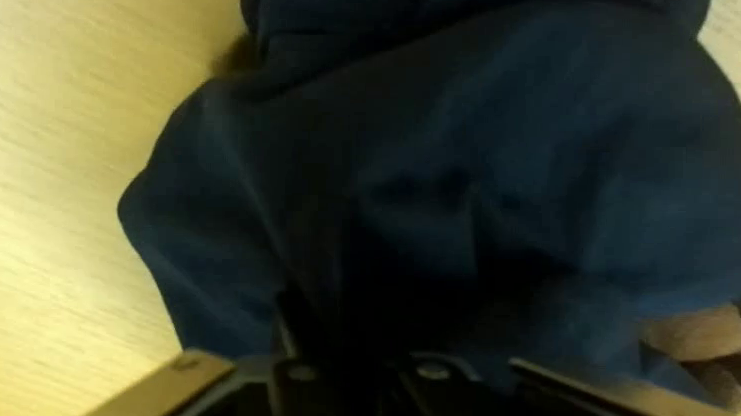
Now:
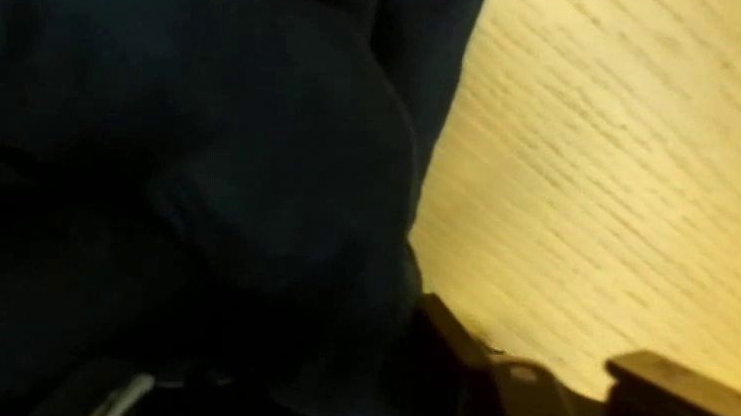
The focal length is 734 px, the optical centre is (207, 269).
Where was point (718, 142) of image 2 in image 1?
out of view
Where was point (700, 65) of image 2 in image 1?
out of view
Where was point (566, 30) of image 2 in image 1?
out of view
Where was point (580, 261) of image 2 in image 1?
out of view
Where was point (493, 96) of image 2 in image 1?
[721, 8]
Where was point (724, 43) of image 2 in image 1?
out of view
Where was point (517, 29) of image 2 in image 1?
out of view
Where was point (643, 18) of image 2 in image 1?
out of view
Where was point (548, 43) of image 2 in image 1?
out of view
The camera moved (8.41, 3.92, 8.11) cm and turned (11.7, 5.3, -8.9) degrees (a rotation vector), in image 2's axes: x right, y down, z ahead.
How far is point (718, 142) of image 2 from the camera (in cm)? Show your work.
Same point in image 1: out of view, so can't triangulate
Depth: about 20.8 cm
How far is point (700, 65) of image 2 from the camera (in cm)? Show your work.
Same point in image 1: out of view, so can't triangulate
Depth: about 20.0 cm
